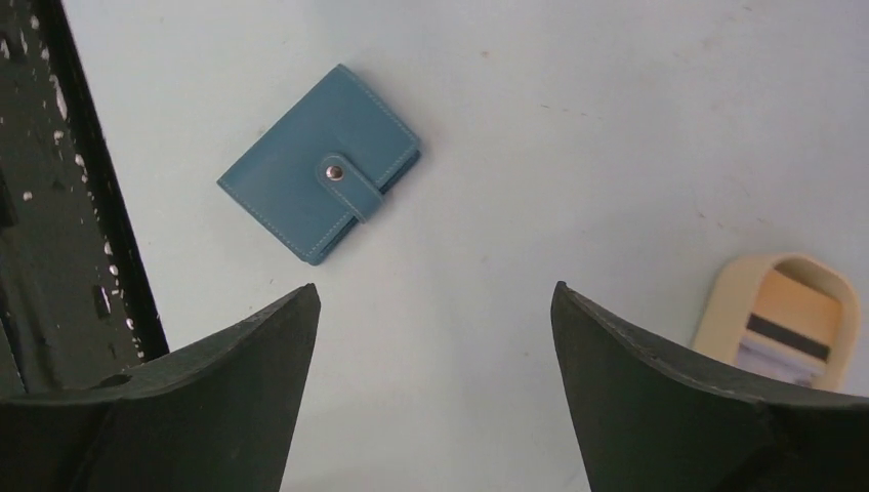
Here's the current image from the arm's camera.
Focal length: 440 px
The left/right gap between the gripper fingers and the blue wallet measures 75 mm left.
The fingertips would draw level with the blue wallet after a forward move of 115 mm.
